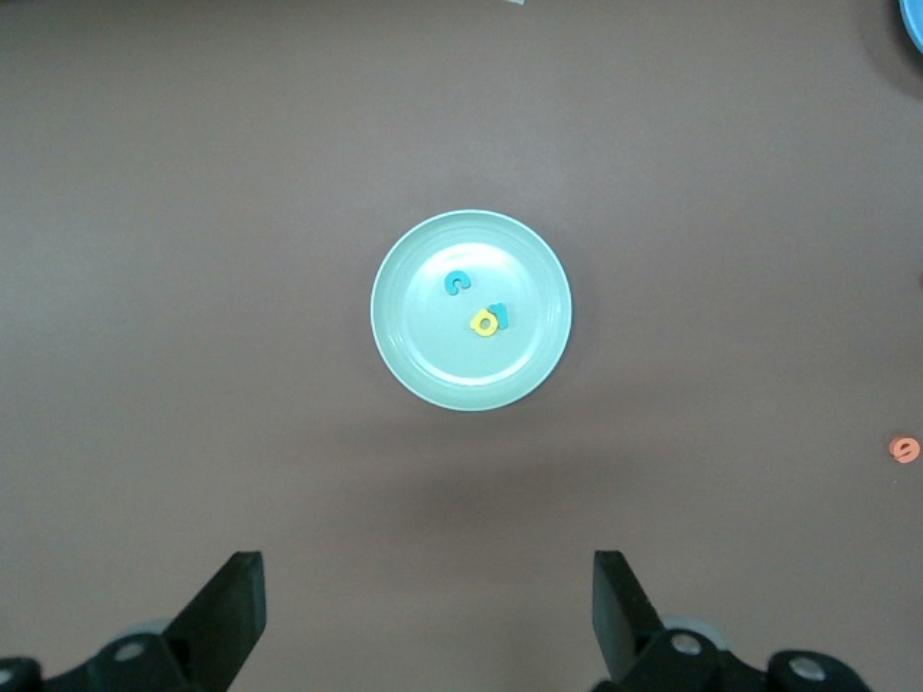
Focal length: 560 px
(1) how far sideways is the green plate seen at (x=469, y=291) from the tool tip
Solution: right 13 mm
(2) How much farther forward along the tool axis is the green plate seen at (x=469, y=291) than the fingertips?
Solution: 406 mm
